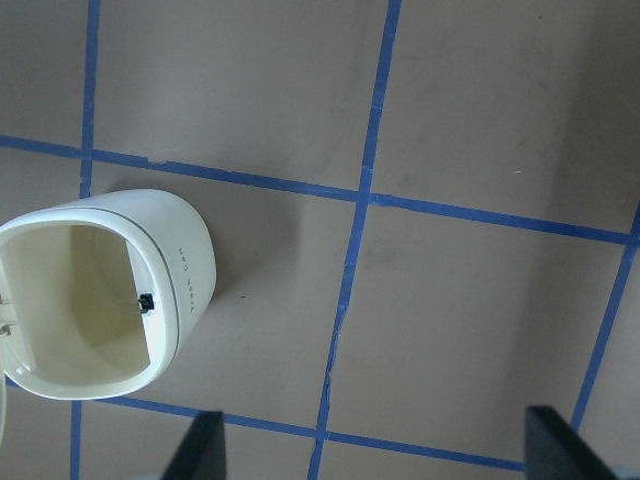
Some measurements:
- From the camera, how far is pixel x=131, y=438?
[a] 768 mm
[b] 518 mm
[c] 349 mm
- [b] 518 mm
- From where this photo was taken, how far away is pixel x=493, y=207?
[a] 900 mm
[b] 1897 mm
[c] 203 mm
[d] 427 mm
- [d] 427 mm
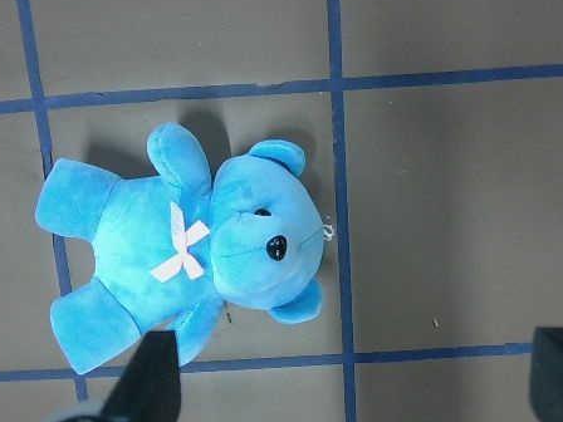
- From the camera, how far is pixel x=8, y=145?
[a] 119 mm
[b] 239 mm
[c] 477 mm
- [c] 477 mm
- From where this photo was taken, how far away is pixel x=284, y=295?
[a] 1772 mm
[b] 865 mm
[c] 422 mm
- [c] 422 mm
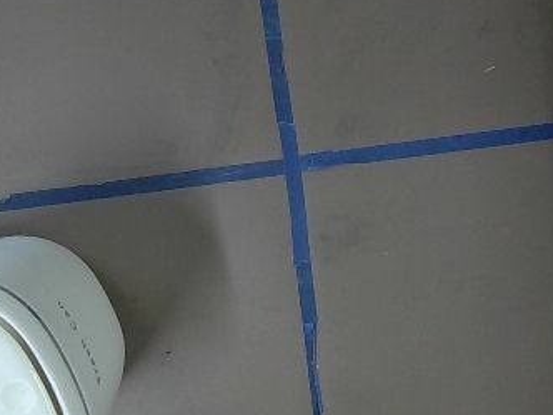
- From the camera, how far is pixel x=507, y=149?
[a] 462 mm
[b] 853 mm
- [a] 462 mm
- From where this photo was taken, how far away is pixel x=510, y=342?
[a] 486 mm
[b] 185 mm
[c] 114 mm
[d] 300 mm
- [a] 486 mm
